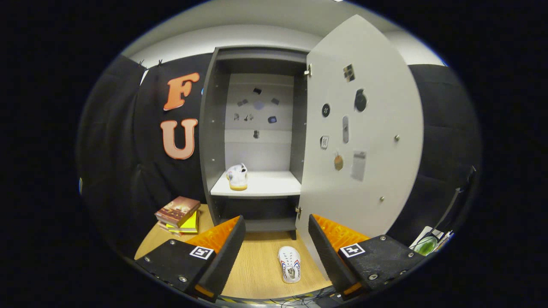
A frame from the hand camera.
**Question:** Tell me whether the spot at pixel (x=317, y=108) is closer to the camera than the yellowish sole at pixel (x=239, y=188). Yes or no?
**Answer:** Yes.

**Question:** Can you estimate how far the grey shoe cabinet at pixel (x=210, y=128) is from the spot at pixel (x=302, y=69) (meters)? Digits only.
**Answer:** 0.493

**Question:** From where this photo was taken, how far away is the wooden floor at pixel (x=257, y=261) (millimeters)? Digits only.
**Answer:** 408

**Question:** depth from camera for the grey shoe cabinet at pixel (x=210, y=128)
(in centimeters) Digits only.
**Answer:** 44.2

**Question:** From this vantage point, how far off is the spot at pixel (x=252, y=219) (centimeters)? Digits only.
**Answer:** 55.4

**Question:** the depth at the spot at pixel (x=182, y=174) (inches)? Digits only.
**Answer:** 30.8

